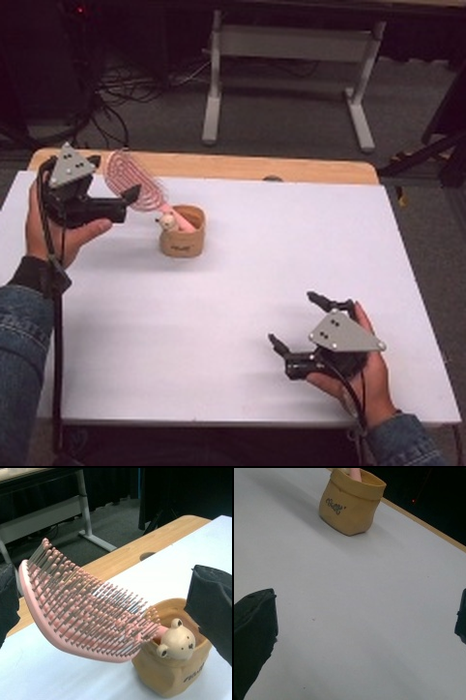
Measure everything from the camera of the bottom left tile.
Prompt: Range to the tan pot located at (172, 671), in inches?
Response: ~8.2 inches

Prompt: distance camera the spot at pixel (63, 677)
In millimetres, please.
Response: ~260 millimetres

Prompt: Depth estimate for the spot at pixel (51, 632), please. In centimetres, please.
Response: ~10.8 centimetres

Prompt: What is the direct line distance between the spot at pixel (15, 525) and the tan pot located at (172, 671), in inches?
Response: ~62.6 inches

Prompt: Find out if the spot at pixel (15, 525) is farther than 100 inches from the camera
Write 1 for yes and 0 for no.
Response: 0

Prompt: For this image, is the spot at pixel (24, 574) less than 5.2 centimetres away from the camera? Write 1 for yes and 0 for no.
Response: 0

